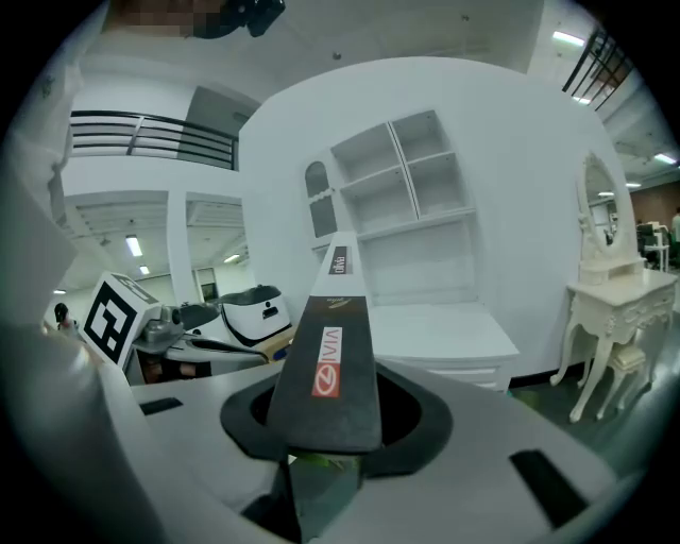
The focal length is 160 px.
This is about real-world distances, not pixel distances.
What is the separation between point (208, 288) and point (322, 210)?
22.849 feet

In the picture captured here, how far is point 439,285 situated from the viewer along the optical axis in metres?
0.941

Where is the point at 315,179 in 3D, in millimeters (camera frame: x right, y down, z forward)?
(-170, -652, 997)

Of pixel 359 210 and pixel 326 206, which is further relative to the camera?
pixel 359 210

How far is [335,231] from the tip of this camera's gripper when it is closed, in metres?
0.934

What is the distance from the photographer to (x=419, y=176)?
849 mm

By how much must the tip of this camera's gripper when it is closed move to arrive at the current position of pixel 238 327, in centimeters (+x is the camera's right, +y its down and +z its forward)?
(-82.7, 38.9, 105.0)

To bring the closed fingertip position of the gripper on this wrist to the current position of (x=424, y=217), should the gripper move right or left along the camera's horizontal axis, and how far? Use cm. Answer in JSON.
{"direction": "right", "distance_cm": 43.1}

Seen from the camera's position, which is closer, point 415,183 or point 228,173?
point 415,183

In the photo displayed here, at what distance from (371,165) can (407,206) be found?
0.409 meters

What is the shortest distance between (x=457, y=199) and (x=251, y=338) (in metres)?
1.777

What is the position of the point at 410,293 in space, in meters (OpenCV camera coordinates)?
(0.486, 0.135, 1.045)

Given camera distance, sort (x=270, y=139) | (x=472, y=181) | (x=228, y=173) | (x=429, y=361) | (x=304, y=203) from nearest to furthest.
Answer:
1. (x=429, y=361)
2. (x=472, y=181)
3. (x=304, y=203)
4. (x=270, y=139)
5. (x=228, y=173)

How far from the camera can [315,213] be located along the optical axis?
1.039 metres

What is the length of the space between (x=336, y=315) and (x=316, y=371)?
0.127 ft

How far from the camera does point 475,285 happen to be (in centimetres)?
81.0

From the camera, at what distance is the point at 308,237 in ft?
3.585

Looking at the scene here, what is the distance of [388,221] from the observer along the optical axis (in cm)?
103.6

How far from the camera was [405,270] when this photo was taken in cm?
104.5

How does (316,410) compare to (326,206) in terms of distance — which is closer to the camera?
(316,410)

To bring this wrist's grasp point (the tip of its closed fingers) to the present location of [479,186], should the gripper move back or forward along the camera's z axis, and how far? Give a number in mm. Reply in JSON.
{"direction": "forward", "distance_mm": 457}

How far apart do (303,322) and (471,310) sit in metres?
0.976

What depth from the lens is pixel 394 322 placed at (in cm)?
83.0

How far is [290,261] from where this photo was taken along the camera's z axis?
63.64 inches

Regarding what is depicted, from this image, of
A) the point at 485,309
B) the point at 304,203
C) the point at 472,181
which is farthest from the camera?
the point at 304,203

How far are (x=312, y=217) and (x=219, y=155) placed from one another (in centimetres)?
237.0

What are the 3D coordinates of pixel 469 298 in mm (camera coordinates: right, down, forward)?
(805, 149, 836)
